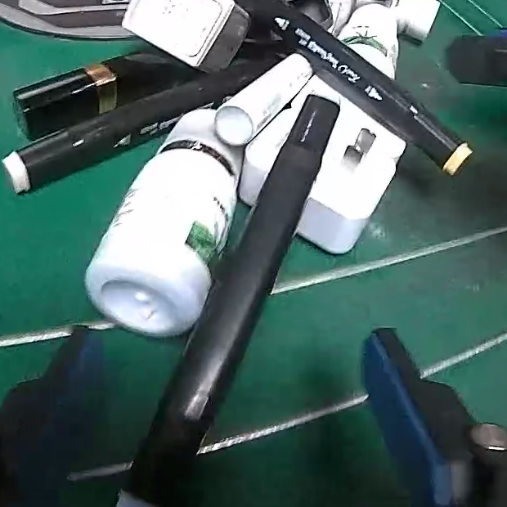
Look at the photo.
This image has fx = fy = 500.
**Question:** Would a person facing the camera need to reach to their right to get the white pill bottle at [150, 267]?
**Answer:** yes

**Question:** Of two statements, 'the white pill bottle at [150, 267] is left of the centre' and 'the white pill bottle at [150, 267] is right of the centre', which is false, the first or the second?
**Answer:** the second

